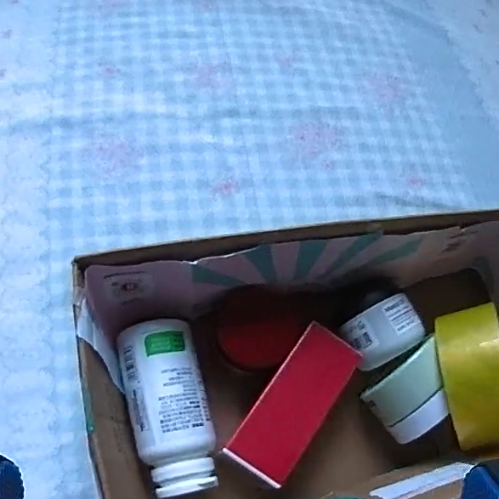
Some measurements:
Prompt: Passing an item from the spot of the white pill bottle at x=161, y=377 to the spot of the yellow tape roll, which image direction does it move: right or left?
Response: right

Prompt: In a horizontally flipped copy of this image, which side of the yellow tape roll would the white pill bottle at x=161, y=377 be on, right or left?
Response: right

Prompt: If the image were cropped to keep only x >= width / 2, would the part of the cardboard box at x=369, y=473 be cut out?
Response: no

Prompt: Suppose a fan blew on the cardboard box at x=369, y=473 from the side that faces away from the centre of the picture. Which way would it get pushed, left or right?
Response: left

